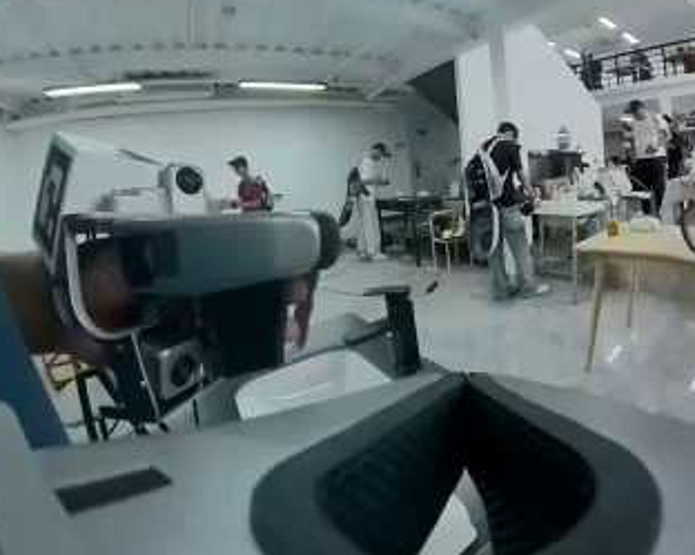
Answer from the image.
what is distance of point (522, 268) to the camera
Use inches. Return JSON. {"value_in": 102.9}
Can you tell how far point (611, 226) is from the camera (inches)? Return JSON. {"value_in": 53.8}
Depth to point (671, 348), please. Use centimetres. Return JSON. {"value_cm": 135.6}
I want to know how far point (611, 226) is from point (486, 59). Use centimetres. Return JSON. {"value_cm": 312.3}
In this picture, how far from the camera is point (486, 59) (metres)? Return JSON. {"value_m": 3.299}
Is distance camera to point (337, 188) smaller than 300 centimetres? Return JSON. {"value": false}
